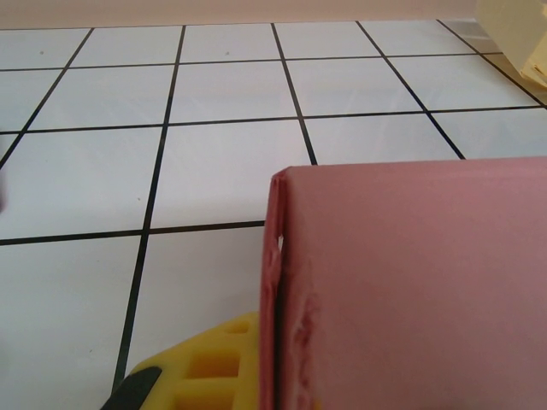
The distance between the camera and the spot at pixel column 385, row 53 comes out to 335 mm.
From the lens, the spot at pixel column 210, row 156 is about 221 mm away.
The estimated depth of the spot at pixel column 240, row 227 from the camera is 181 mm.
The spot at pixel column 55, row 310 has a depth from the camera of 148 mm.
